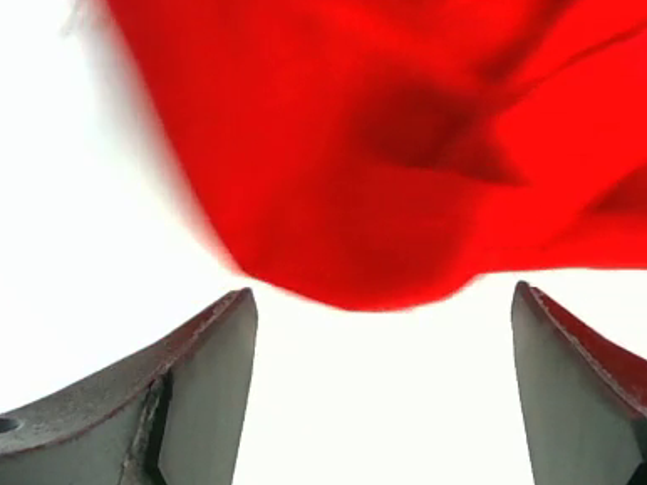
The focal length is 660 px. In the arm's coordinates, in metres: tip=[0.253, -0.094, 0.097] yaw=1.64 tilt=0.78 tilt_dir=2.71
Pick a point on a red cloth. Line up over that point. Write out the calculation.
Red cloth: pixel (443, 51)
Where the gripper would land: (278, 231)
Error right in the picture ≈ 0.057 m
Error up in the picture ≈ 0.060 m
Picture right, in the arm's axes = (cos(yaw), sin(yaw)) = (cos(1.64), sin(1.64)) = (-0.069, 0.998)
Picture up, in the arm's axes = (-sin(yaw), cos(yaw)) = (-0.998, -0.069)
Move = error right · picture right + error up · picture up = 0.057 · (-0.069, 0.998) + 0.060 · (-0.998, -0.069) = (-0.064, 0.053) m
Goal = tip + move = (0.253, -0.094) + (-0.064, 0.053) = (0.189, -0.041) m
Length of the move = √((-0.064)² + 0.053²) = 0.083 m
Lined up to begin with (within 0.02 m)? 0.083 ≥ 0.02, so no
